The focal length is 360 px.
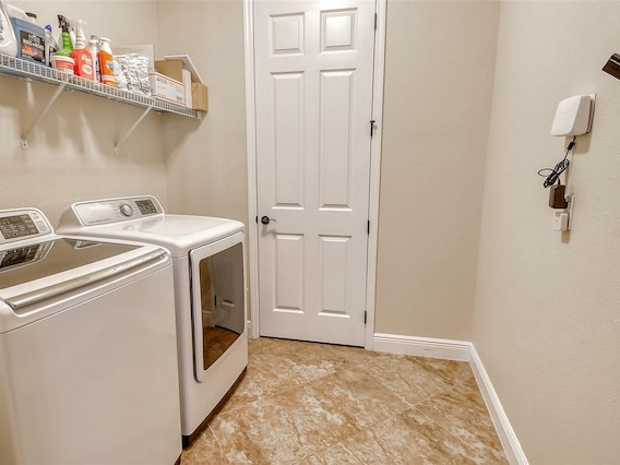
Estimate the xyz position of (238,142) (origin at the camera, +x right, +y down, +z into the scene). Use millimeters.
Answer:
(-508, -638, 2552)

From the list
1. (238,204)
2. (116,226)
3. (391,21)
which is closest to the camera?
(116,226)

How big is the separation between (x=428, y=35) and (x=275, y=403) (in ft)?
7.59

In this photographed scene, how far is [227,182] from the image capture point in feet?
8.59

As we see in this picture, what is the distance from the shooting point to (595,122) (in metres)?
1.08

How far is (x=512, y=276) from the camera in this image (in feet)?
5.59

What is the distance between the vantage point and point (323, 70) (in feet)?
7.66

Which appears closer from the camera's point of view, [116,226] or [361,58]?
[116,226]

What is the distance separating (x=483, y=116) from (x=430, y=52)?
0.50m

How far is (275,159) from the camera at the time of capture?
2505mm

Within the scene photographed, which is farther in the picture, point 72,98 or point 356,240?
point 356,240

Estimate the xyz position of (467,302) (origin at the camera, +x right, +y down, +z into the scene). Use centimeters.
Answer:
(104, 46, 241)

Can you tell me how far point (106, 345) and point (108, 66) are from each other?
1.38 m

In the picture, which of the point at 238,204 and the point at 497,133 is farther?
the point at 238,204

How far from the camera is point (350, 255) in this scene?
2515 mm

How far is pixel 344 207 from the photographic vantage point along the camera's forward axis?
247 cm

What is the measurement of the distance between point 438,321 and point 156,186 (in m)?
2.19

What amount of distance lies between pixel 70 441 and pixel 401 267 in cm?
197

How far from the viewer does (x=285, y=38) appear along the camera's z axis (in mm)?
2362

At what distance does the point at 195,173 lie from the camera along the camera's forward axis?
265 cm

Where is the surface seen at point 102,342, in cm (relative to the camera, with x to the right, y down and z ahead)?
(-65, 34, 111)

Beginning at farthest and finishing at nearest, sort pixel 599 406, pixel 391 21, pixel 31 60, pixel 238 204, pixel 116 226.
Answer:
pixel 238 204 > pixel 391 21 > pixel 116 226 > pixel 31 60 > pixel 599 406

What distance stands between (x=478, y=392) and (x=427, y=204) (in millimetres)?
1150
